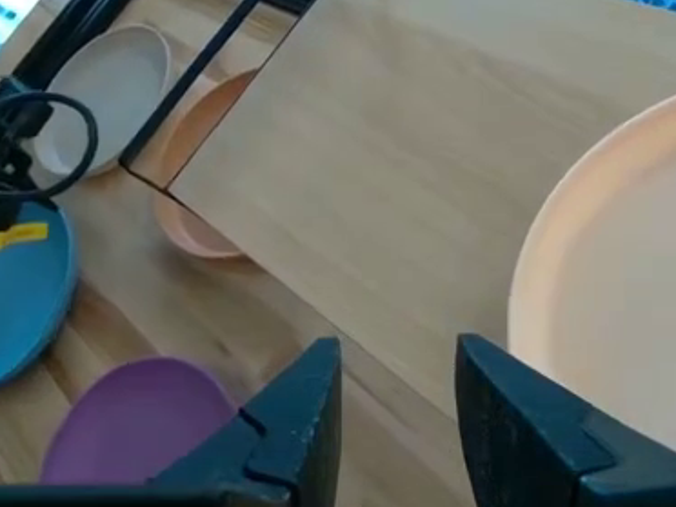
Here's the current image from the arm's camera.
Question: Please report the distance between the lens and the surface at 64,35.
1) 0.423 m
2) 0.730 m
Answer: 2)

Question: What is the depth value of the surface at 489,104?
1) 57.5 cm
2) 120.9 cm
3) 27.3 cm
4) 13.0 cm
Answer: 3)

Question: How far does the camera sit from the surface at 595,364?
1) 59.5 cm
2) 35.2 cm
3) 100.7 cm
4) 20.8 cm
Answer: 4)

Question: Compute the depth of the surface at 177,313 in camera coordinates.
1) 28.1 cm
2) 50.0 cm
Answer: 2)

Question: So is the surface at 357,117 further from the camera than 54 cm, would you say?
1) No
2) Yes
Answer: 1)

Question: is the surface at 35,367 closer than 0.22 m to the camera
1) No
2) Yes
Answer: 1)

